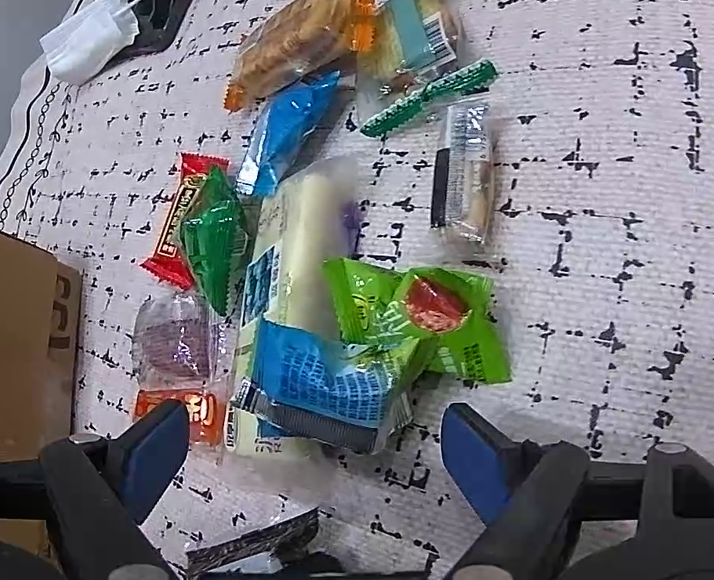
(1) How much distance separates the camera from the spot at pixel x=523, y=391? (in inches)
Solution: Approximately 6.9 in
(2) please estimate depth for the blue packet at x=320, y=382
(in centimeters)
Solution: Approximately 16.5 cm
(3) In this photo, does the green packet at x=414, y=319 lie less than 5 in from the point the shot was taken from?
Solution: No
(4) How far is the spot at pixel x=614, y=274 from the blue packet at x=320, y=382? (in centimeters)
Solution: Approximately 9.7 cm
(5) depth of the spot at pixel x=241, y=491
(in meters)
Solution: Approximately 0.228 m
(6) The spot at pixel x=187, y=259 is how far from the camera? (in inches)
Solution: Approximately 10.4 in
